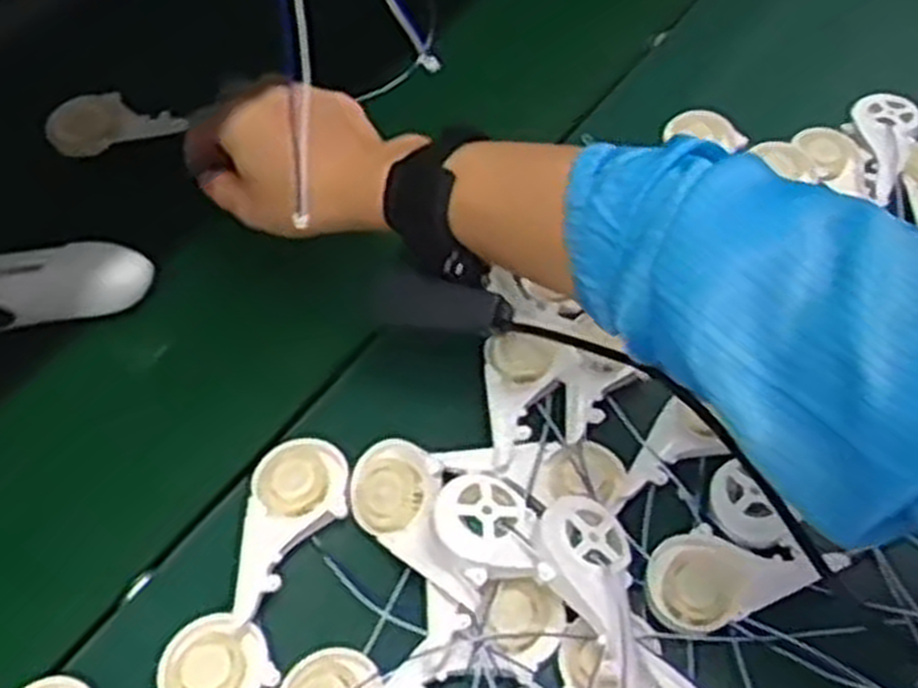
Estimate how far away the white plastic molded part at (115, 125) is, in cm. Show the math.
Opposite edges: (57, 152), (185, 118)
Actual size ≈ 8.3 cm
Size in the image = sqrt((185 - 57)^2 + (152 - 118)^2) = 132 px
Focal length ≈ 1030 px
Depth = focal length * actual size / size in the image = 1030 * 8.3 / 132 = 64.8 cm
